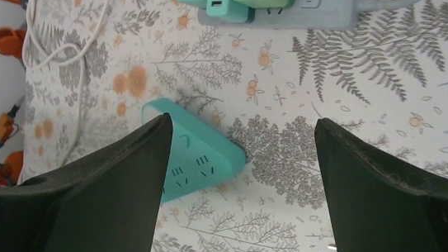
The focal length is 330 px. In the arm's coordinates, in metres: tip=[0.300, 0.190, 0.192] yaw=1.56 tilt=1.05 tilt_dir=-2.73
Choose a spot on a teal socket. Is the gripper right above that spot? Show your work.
Teal socket: pixel (191, 162)
Spot straight below the gripper: (358, 111)
Offset right in the picture ≈ -0.171 m
Offset up in the picture ≈ -0.061 m
Picture right, in the arm's axes = (cos(yaw), sin(yaw)) = (cos(1.56), sin(1.56)) = (0.011, 1.000)
Picture up, in the arm's axes = (-sin(yaw), cos(yaw)) = (-1.000, 0.011)
Move = offset right × picture right + offset up × picture up = -0.171 × (0.011, 1.000) + (-0.061) × (-1.000, 0.011) = (0.059, -0.172) m
New position = tip + move = (0.300, 0.190) + (0.059, -0.172) = (0.359, 0.018) m
Distance to move = √(0.059² + (-0.172)²) = 0.182 m
Lined up (within 0.02 m)? 0.182 ≥ 0.02, so no
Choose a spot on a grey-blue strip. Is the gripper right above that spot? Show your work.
Grey-blue strip: pixel (327, 5)
Spot straight below the gripper: (358, 111)
Offset right in the picture ≈ -0.017 m
Offset up in the picture ≈ 0.092 m
Picture right, in the arm's axes = (cos(yaw), sin(yaw)) = (cos(1.56), sin(1.56)) = (0.011, 1.000)
Picture up, in the arm's axes = (-sin(yaw), cos(yaw)) = (-1.000, 0.011)
Move = offset right × picture right + offset up × picture up = -0.017 × (0.011, 1.000) + 0.092 × (-1.000, 0.011) = (-0.092, -0.016) m
New position = tip + move = (0.300, 0.190) + (-0.092, -0.016) = (0.208, 0.174) m
Distance to move = √((-0.092)² + (-0.016)²) = 0.093 m
Lined up (within 0.02 m)? 0.093 ≥ 0.02, so no
